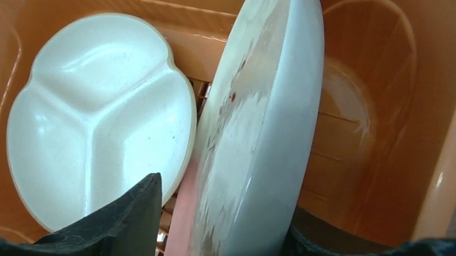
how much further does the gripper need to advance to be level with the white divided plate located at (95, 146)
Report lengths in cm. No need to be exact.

10 centimetres

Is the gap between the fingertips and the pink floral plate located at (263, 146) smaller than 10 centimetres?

yes

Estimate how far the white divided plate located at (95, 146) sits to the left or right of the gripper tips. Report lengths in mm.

left: 100 millimetres

